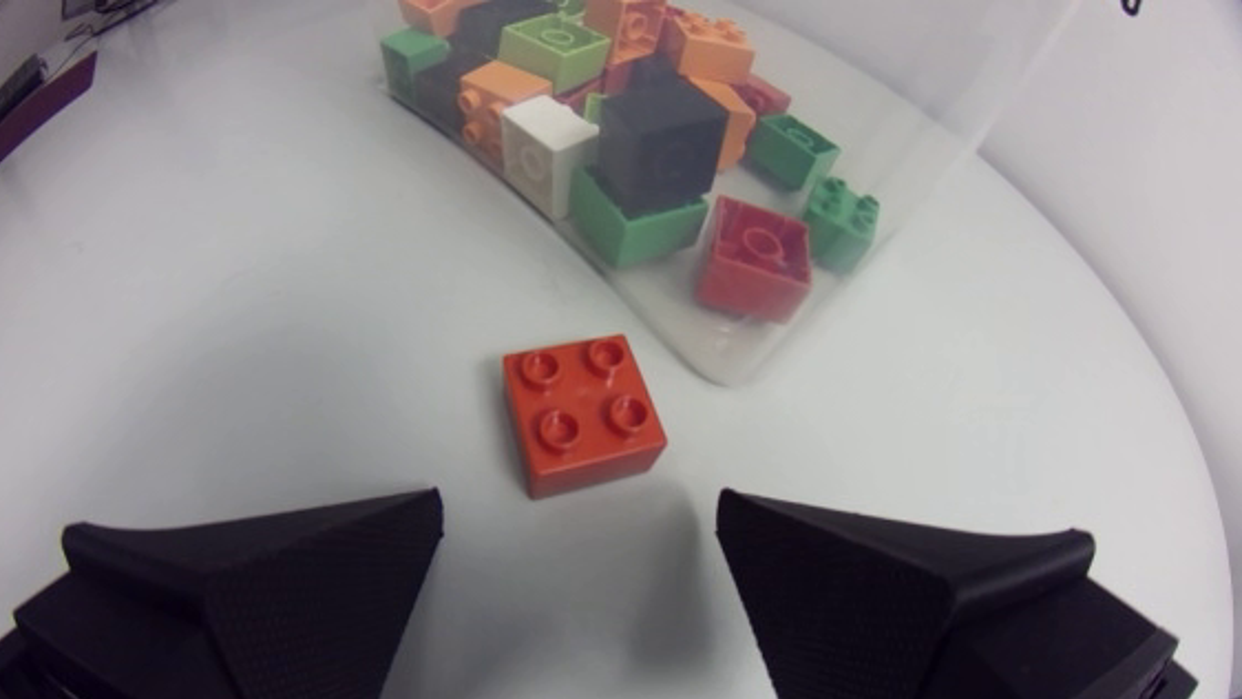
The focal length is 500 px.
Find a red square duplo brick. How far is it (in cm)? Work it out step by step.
Pixel: (586, 414)
Edge pixels: (513, 429), (648, 395)
Size in the image = √((648 - 513)² + (429 - 395)²) = 139 px
Real size ≈ 3.2 cm
Distance = focal length · real size / size in the image = 500 · 3.2 / 139 = 11.5 cm
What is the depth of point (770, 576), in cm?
8.1
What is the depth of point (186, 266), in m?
0.144
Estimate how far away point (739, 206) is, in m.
0.099
